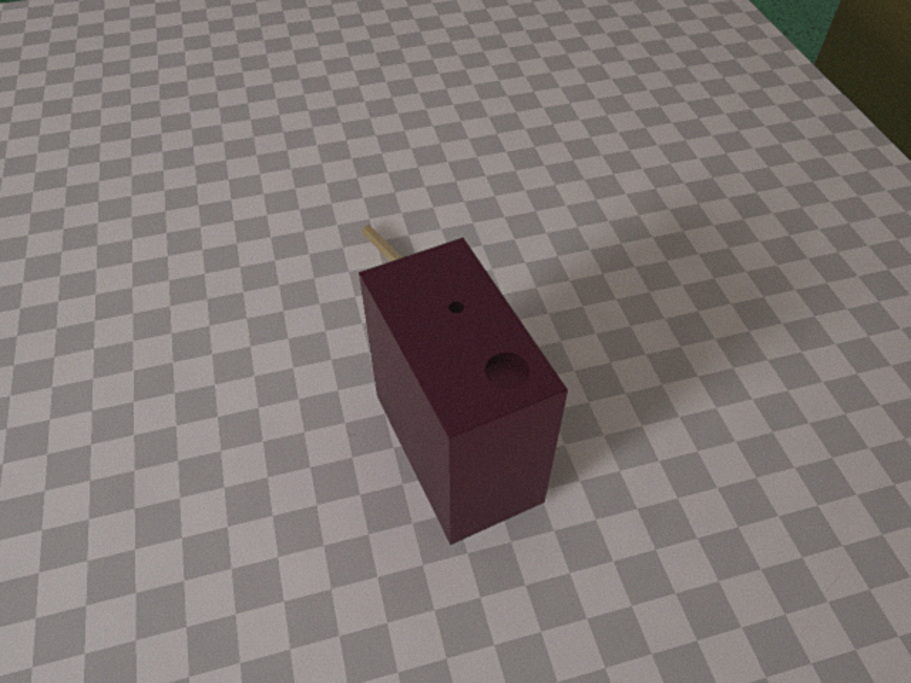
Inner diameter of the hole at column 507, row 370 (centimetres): 1.4
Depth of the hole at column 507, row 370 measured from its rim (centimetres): 0.4
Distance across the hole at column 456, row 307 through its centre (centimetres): 0.5
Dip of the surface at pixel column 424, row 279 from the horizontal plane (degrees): 0
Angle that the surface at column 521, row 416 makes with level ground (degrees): 89
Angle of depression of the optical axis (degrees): 52
